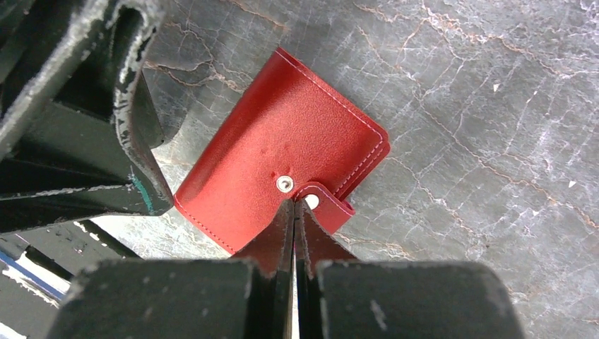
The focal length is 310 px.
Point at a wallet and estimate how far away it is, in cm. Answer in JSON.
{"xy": [296, 147], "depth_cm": 15.2}
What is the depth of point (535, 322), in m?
0.198
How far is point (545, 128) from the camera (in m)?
0.162
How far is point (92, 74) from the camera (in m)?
0.073
